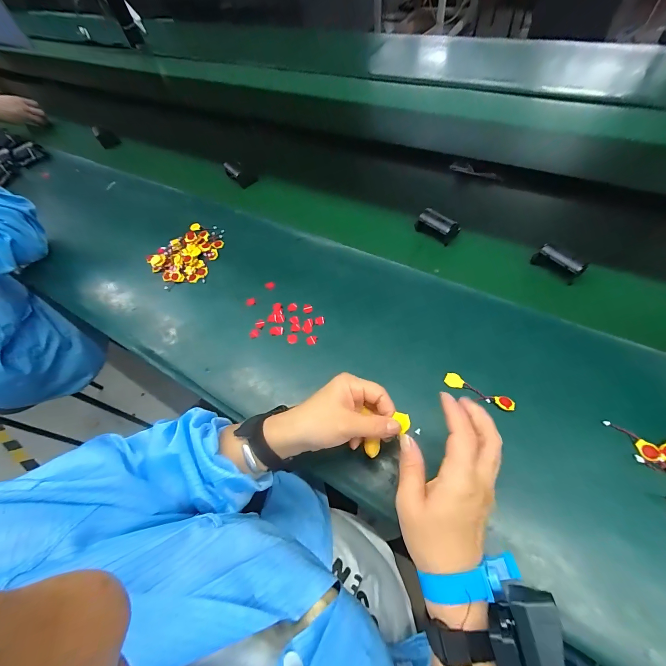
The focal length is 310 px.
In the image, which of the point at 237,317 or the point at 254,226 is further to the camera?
the point at 254,226

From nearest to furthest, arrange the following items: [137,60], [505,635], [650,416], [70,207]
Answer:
[505,635]
[650,416]
[70,207]
[137,60]

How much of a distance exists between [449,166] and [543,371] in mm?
483

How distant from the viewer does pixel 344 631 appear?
0.772ft

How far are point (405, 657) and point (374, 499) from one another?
0.17 meters

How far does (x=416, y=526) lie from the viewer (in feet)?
0.83

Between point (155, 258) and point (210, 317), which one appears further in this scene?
point (155, 258)

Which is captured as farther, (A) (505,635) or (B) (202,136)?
(B) (202,136)

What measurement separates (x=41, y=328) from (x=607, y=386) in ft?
3.91

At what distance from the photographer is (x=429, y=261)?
626 millimetres

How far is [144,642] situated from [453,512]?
8.32 inches

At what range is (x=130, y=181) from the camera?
83.6cm

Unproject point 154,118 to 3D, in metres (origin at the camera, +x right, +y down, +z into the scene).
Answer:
(-0.657, -0.786, 1.131)

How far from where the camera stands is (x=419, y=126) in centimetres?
83.8

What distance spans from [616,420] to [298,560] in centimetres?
39.7

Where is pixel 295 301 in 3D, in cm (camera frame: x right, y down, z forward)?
(-6.6, -5.5, 53.2)

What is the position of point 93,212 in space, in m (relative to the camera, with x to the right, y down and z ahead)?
(-0.763, -0.382, 0.978)

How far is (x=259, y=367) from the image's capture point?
500 mm

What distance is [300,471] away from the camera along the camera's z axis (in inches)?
20.65

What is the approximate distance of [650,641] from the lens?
29.1 cm

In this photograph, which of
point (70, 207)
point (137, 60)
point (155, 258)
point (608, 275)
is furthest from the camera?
point (137, 60)

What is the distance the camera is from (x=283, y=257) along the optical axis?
23.08 inches

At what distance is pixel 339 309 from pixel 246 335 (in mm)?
163
